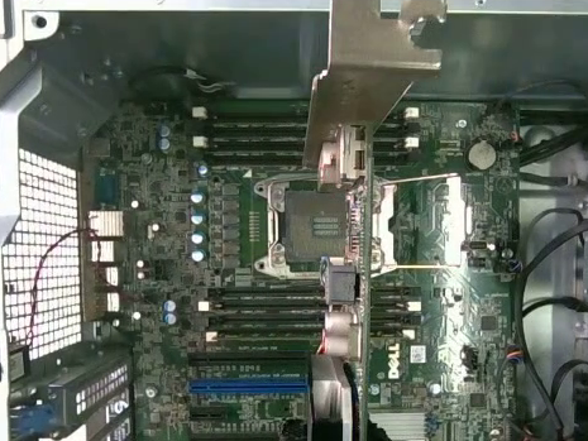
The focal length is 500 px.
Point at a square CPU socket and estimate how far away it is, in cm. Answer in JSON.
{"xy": [314, 215], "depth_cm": 36.0}
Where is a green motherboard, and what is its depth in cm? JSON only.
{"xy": [206, 181], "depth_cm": 35.9}
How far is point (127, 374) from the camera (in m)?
0.353
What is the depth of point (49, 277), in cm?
28.2
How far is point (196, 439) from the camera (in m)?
0.367
